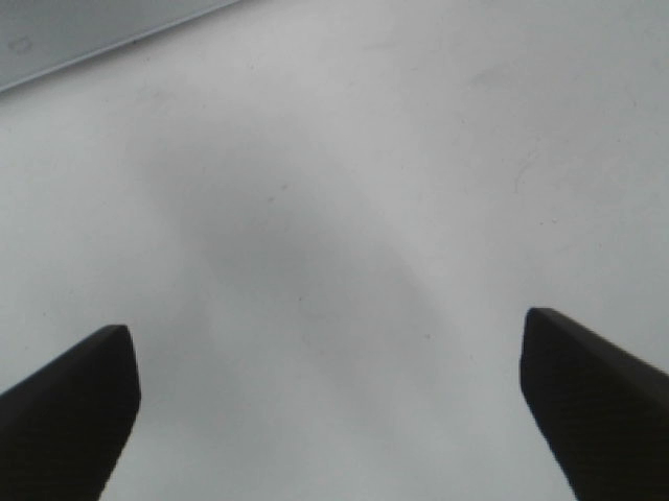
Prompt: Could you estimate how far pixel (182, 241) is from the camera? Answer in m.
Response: About 0.255 m

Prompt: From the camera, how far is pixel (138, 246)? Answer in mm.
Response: About 250 mm

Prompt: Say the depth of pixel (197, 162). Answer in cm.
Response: About 26.5 cm

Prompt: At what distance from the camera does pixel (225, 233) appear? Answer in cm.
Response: About 26.0 cm

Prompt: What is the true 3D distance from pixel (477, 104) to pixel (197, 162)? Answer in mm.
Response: About 167 mm

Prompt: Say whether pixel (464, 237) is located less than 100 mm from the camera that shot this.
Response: No

